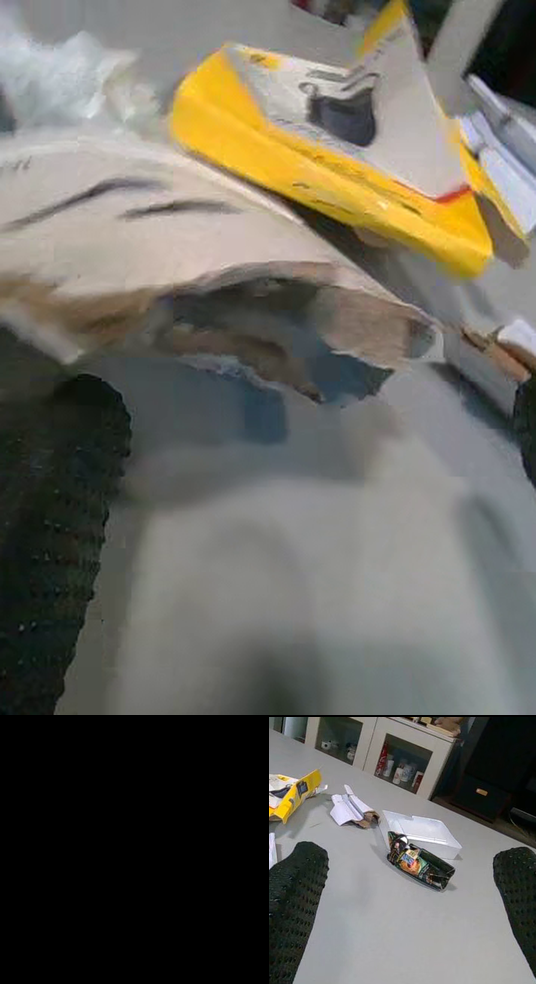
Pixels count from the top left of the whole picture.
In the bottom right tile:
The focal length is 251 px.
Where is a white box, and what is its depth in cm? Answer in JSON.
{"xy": [422, 831], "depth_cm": 47.3}
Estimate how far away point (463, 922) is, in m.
0.34
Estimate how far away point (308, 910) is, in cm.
8.2
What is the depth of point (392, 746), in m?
1.18
